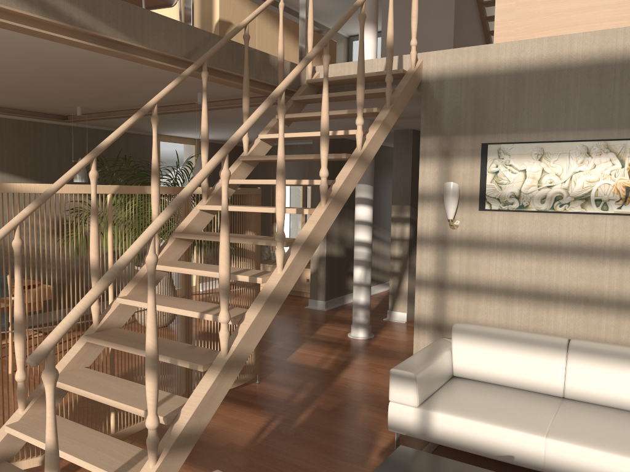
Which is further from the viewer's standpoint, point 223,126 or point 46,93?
point 223,126

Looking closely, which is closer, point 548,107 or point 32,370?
point 548,107

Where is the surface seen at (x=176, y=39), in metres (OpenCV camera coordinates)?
(-0.88, -1.26, 3.49)

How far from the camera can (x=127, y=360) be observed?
5.16 m

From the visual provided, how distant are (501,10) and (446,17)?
3978mm

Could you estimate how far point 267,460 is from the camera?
330 centimetres

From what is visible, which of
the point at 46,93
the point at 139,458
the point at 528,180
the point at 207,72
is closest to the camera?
the point at 139,458

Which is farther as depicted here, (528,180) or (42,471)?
(528,180)

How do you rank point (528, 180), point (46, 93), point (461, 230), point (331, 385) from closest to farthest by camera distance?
point (528, 180), point (461, 230), point (331, 385), point (46, 93)

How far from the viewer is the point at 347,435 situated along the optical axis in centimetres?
365

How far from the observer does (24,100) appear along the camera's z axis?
17.8 feet

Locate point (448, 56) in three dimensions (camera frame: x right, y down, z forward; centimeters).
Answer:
(100, -135, 408)

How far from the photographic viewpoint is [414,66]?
411 centimetres

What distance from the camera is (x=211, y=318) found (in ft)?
8.75

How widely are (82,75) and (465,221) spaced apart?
3121mm

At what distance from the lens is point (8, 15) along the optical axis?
2.65 m

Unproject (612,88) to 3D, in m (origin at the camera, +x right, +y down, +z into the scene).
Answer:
(1.92, -0.95, 3.52)

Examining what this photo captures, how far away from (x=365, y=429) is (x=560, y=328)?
152 cm

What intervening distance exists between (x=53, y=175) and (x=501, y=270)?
525cm

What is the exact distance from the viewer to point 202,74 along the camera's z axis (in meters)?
3.55

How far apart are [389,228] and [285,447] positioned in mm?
6019

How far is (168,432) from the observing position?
2257mm

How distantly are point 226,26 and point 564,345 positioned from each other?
13.6 feet
